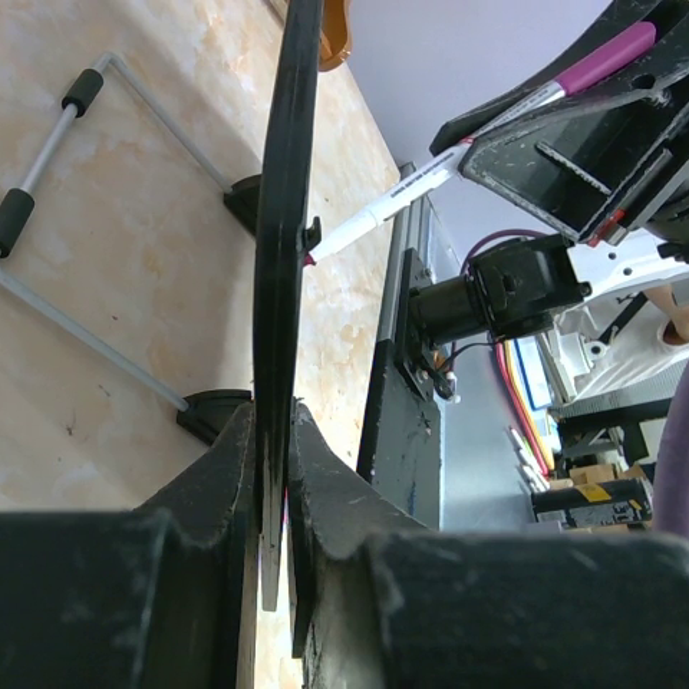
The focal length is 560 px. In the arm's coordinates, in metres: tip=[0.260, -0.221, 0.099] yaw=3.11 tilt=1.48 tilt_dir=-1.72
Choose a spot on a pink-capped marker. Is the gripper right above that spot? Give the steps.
Pink-capped marker: at (616, 53)
Spot straight below the gripper: (66, 480)
Offset right in the picture ~ 0.080 m
Offset up in the picture ~ 0.160 m
Picture right, in the arm's axes = (cos(yaw), sin(yaw)) = (cos(3.11), sin(3.11)) = (-1.000, 0.032)
Picture up, in the arm's axes = (-sin(yaw), cos(yaw)) = (-0.032, -1.000)
Move = offset right * picture right + offset up * picture up = 0.080 * (-1.000, 0.032) + 0.160 * (-0.032, -1.000) = (-0.085, -0.157) m
Goal = tip + move = (0.260, -0.221) + (-0.085, -0.157) = (0.175, -0.378) m
Length of the move = sqrt((-0.085)**2 + (-0.157)**2) = 0.179 m
Lined up (within 0.02 m)? 0.179 >= 0.02, so no
